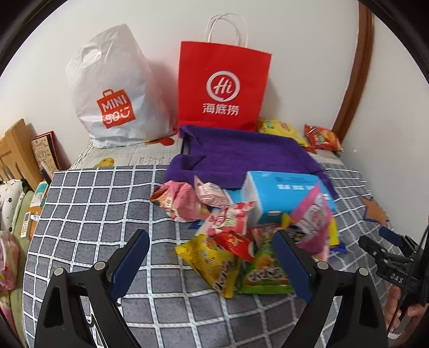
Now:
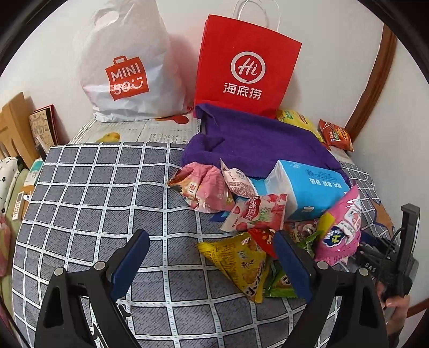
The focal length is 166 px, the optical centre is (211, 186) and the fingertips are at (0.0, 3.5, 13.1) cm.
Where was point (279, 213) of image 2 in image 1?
[242, 218]
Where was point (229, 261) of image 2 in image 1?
[196, 260]
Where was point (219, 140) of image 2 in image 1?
[200, 158]
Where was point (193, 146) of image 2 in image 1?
[174, 166]
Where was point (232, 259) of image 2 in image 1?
[198, 257]
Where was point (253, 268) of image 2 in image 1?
[216, 265]
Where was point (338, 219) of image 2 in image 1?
[297, 219]
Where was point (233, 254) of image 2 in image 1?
[198, 253]
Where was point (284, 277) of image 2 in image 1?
[250, 274]
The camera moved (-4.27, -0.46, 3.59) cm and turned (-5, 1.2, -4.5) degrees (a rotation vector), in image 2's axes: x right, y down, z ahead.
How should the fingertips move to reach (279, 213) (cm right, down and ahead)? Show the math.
Same point in image 1: (242, 218)
Lens distortion: too large to triangulate
Depth ≈ 16.7 cm
Right of the camera ≈ 7.3 cm
Down from the camera ≈ 3.0 cm
From the fingertips = (right, down, depth) - fingertips = (7.3, 3.0, 16.7) - (0.0, 3.5, 13.1) = (7.3, -0.5, 3.6) cm
Between the fingers? no
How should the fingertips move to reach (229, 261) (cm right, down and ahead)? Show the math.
Same point in image 1: (196, 260)
Lens distortion: too large to triangulate
Depth ≈ 14.1 cm
Right of the camera ≈ 1.6 cm
Down from the camera ≈ 7.0 cm
From the fingertips = (right, down, depth) - fingertips = (1.6, 7.0, 14.1) - (0.0, 3.5, 13.1) = (1.6, 3.5, 1.0) cm
Between the fingers? no
